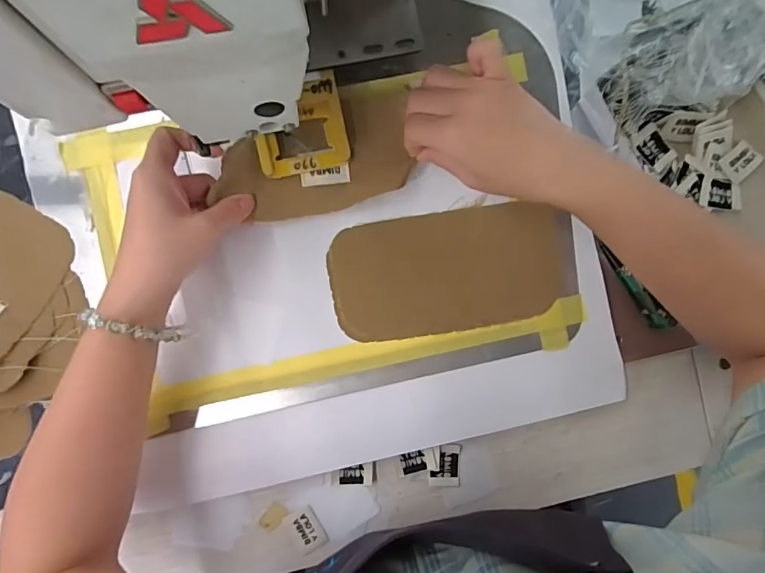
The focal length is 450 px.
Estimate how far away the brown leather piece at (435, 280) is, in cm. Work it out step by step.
Edge pixels: (330, 290), (569, 253)
True size ≈ 20.8 cm
Size in pixels = sqrt((569 - 330)^2 + (290 - 253)^2) = 242 px
Depth = focal length * true size / size in pixels = 450 * 20.8 / 242 = 38.7 cm
